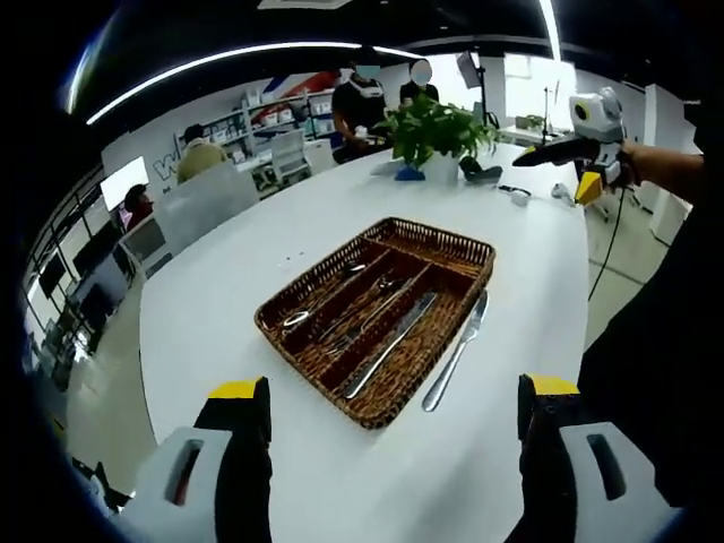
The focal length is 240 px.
closer one? the spoon near (296,319) / the potted plant near (436,130)
Tell me briefly.
Should be the spoon.
Along the viewing direction, how far away is the cutlery tray near (457,247)? Tell me briefly.
Maybe 0.440 meters.
Compare the knife near (390,346) with the white table near (227,306): which one is closer to the camera? Tell me briefly.
the knife
Is the point at (457,240) nearer to the camera than the point at (419,464), or the other way round? Answer in a sentence.
That would be the point at (419,464).
Camera-to-point at (523,97) range? Tell me briefly.
Looks like 3.084 meters.
Who's farther from the camera here, the point at (263,162) or the point at (190,301)? Tell me briefly.
Farther: the point at (263,162)
